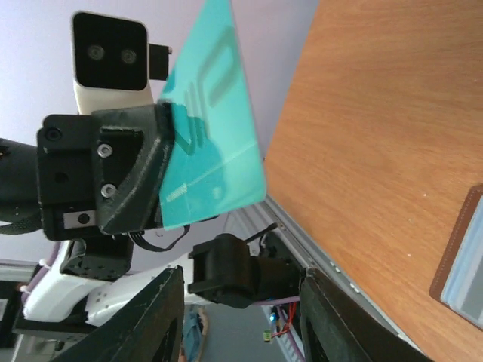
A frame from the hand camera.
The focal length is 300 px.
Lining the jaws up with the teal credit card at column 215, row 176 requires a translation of 0.7 cm to the left and 3.7 cm up.
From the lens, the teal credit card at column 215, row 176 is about 8.1 cm away.
